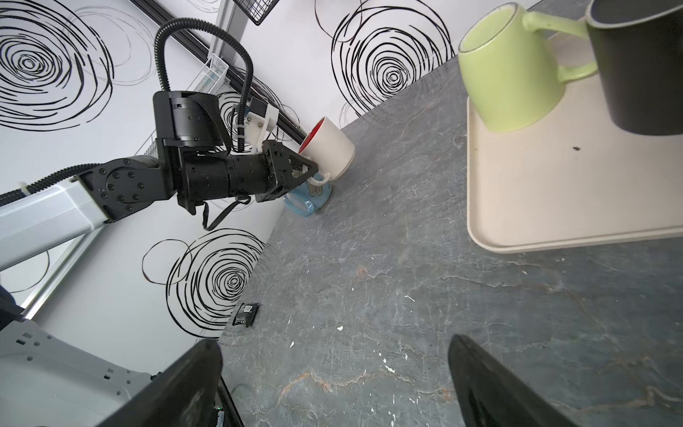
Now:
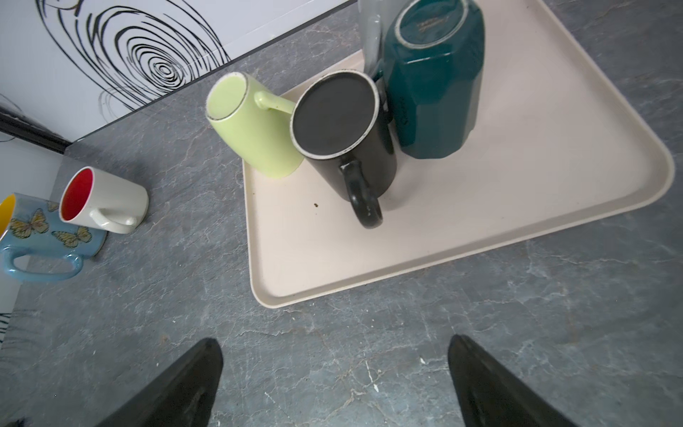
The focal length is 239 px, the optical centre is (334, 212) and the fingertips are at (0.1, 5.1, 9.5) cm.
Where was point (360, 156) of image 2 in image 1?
out of view
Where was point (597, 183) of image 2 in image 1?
out of view
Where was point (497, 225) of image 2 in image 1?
out of view
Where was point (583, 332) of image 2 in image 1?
out of view
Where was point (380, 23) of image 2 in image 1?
out of view
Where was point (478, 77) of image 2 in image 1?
out of view
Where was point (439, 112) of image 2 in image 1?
out of view
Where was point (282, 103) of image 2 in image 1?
[557, 18]
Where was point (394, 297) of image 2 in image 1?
out of view
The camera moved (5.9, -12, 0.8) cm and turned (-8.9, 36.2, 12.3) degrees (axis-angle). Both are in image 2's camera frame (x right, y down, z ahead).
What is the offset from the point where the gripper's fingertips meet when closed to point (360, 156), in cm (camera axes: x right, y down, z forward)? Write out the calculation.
Same point in image 1: out of view, so can't triangulate
Depth ≈ 19.0 cm
Right of the camera ≈ 2.1 cm
Down from the camera ≈ -4.2 cm
From the fingertips = (right, down, depth) - fingertips = (2.1, -4.2, 19.0) - (0.1, 5.1, 9.5) = (2.0, -9.3, 9.5) cm
Between the fingers? no
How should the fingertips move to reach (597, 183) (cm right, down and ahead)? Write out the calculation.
Same point in image 1: out of view, so can't triangulate
Depth ≈ 19.5 cm
Right of the camera ≈ 21.6 cm
Down from the camera ≈ -2.3 cm
From the fingertips = (right, down, depth) - fingertips = (21.6, -2.3, 19.5) - (0.1, 5.1, 9.5) = (21.5, -7.4, 10.0) cm
Between the fingers? no
